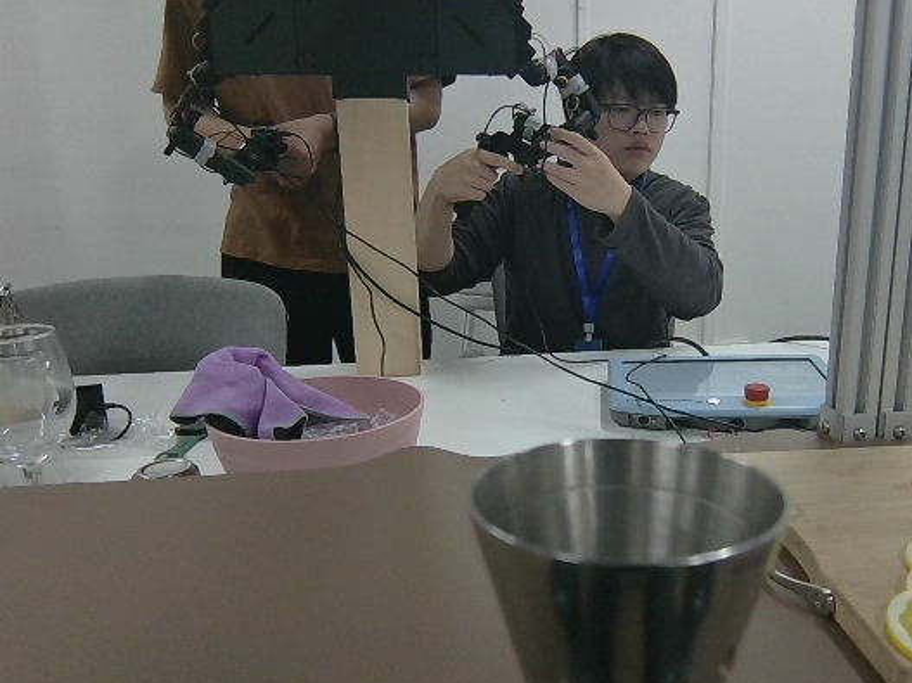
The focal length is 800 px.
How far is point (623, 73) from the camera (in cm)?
128.3
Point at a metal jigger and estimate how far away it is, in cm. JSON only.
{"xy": [682, 517], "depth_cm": 16.6}
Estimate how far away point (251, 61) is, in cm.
106.7
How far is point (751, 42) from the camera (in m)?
2.44
